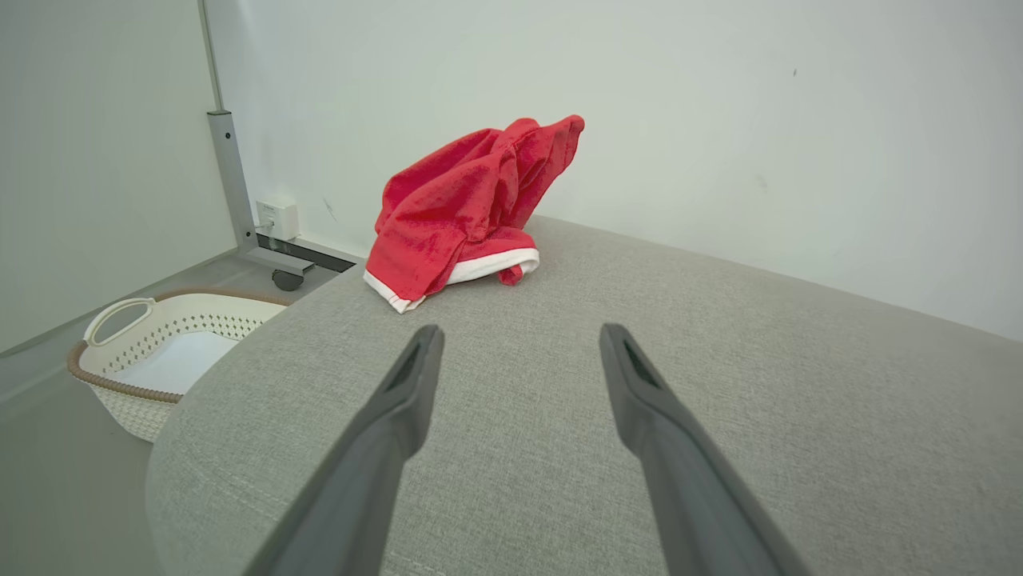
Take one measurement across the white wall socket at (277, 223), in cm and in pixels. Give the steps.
Real size ≈ 10.6 cm
Endpoints: (275, 198), (279, 239)
Apparent size = √((279 - 275)² + (239 - 198)²) = 41 px
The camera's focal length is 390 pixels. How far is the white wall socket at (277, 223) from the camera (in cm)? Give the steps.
Depth = focal length · real size / apparent size = 390 · 10.6 / 41 = 100.8 cm
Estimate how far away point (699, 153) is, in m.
0.655
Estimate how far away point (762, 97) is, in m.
0.594
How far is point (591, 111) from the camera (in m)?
0.682
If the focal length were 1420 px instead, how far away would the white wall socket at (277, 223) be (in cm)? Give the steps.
Depth = focal length · real size / apparent size = 1420 · 10.6 / 41 = 367.1 cm
